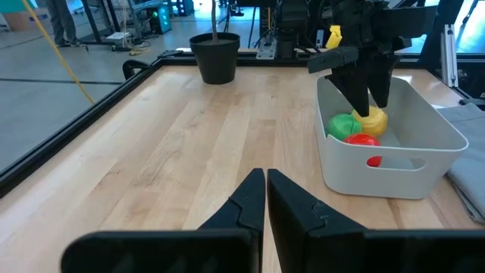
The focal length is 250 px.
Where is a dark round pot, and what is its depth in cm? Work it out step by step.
Position in the image: (216, 56)
Endpoints: (195, 58), (236, 58)
Apparent size = 236 - 195 = 41 px
Physical size: about 9.5 cm
Distance = focal length * physical size / apparent size = 250 * 9.5 / 41 = 57.9 cm
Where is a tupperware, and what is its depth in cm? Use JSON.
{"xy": [394, 171], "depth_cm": 26.3}
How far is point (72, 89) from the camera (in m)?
2.767
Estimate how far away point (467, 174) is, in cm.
30.3
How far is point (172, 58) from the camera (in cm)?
72.0
